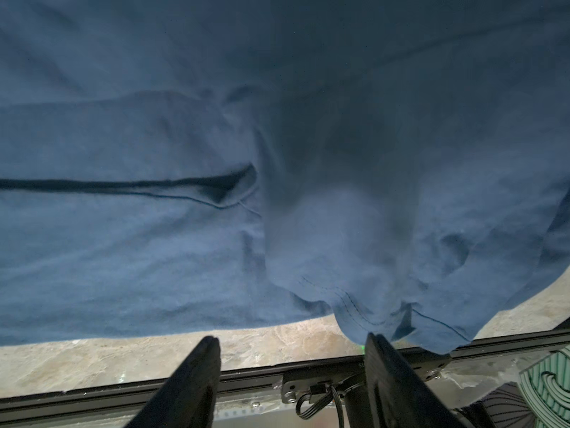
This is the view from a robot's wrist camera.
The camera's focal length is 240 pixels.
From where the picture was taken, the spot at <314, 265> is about 12.1 cm away.
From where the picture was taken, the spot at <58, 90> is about 8.3 cm away.
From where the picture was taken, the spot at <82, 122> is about 9.0 cm away.
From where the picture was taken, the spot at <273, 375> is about 25.5 cm away.
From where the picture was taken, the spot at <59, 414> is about 24.3 cm away.
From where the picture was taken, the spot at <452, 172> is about 11.7 cm away.
